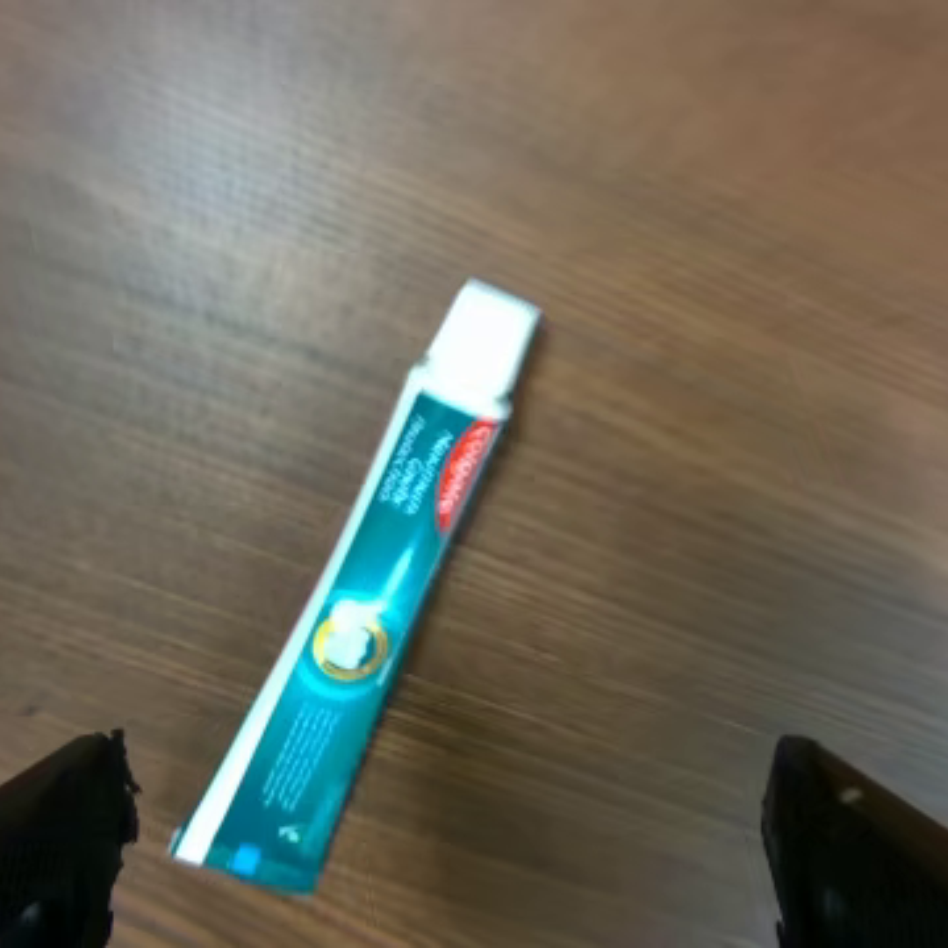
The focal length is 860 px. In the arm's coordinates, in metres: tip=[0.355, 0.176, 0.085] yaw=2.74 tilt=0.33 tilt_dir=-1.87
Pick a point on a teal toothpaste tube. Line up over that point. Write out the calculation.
Teal toothpaste tube: at (254, 833)
Going straight down, the gripper lands at: (462, 573)
Gap right in the picture ≈ -0.046 m
Gap up in the picture ≈ -0.060 m
Picture right, in the arm's axes = (cos(yaw), sin(yaw)) = (cos(2.74), sin(2.74)) = (-0.920, 0.391)
Picture up, in the arm's axes = (-sin(yaw), cos(yaw)) = (-0.391, -0.920)
Move = gap right × picture right + gap up × picture up = -0.046 × (-0.920, 0.391) + (-0.060) × (-0.391, -0.920) = (0.066, 0.037) m
New position = tip + move = (0.355, 0.176) + (0.066, 0.037) = (0.421, 0.213) m
Distance to move = √(0.066² + 0.037²) = 0.076 m
Already lined up (within 0.02 m)? 0.076 ≥ 0.02, so no
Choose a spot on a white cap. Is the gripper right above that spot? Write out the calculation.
White cap: at (477, 354)
Going straight down, the gripper lands at: (462, 573)
Gap right in the picture ≈ 0.003 m
Gap up in the picture ≈ 0.048 m
Picture right, in the arm's axes = (cos(yaw), sin(yaw)) = (cos(2.74), sin(2.74)) = (-0.920, 0.391)
Picture up, in the arm's axes = (-sin(yaw), cos(yaw)) = (-0.391, -0.920)
Move = gap right × picture right + gap up × picture up = 0.003 × (-0.920, 0.391) + 0.048 × (-0.391, -0.920) = (-0.022, -0.043) m
New position = tip + move = (0.355, 0.176) + (-0.022, -0.043) = (0.333, 0.133) m
Distance to move = √((-0.022)² + (-0.043)²) = 0.048 m
Lined up (within 0.02 m)? 0.048 ≥ 0.02, so no
